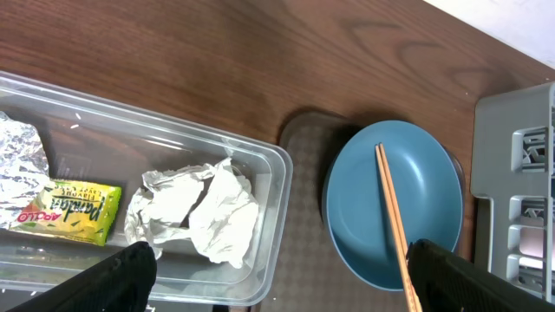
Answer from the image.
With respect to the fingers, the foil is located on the left.
